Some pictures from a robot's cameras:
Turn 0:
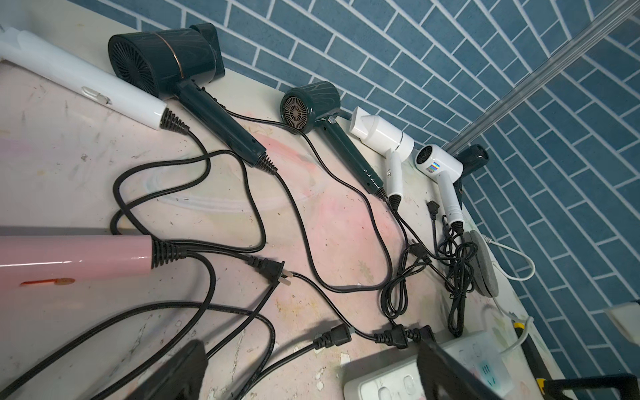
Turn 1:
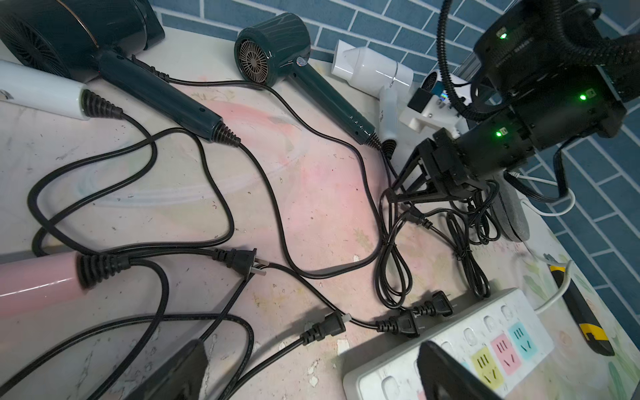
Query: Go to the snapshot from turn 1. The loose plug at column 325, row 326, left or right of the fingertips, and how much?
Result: right 1.1 cm
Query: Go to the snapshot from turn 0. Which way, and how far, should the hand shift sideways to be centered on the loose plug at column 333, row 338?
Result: right 2.1 cm
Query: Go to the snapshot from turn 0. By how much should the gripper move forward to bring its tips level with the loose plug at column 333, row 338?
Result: 9.5 cm
